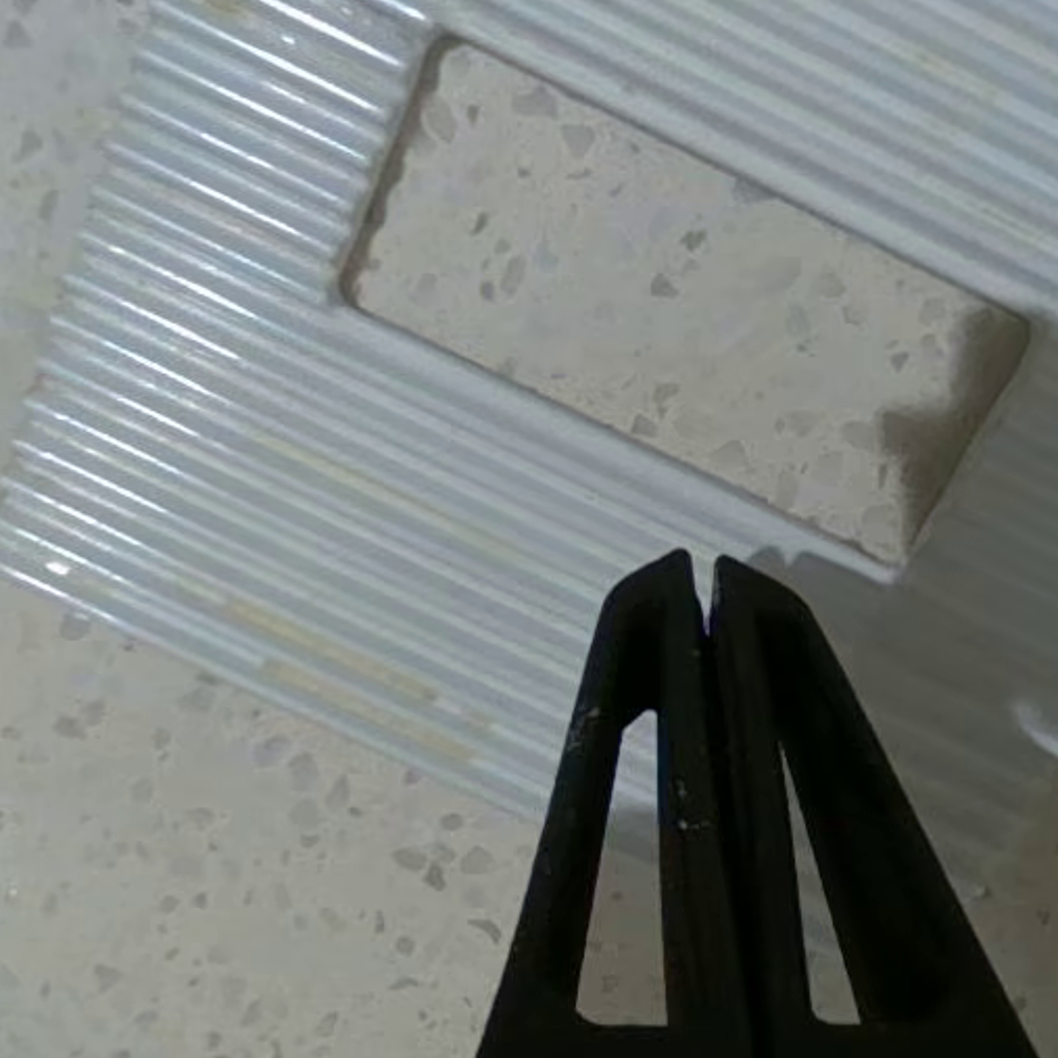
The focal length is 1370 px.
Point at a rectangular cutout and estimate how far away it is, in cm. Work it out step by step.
Position in the image: (616, 274)
Endpoints: (391, 164), (962, 446)
Apparent size = √((962 - 391)² + (446 - 164)²) = 637 px
True size ≈ 6.9 cm
Depth = focal length × true size / apparent size = 1370 × 6.9 / 637 = 14.8 cm
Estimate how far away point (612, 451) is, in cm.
15.5
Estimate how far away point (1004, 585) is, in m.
0.156
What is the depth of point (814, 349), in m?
0.149
